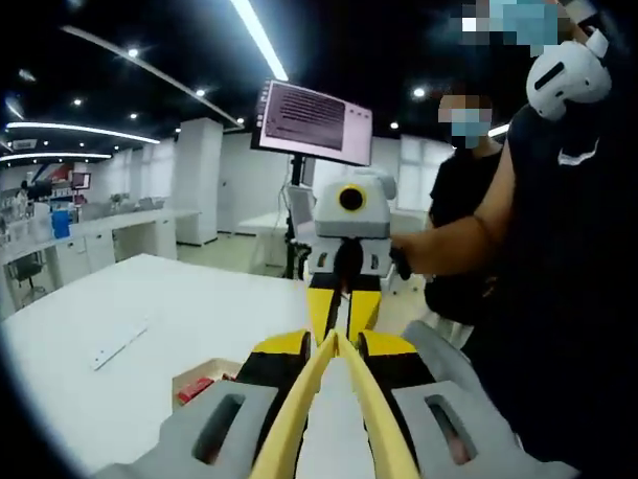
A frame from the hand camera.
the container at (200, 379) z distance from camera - 0.319 meters
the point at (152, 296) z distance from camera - 0.603 meters
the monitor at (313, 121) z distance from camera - 0.902 meters
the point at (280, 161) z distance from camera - 4.712 meters
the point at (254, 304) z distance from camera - 0.679 meters
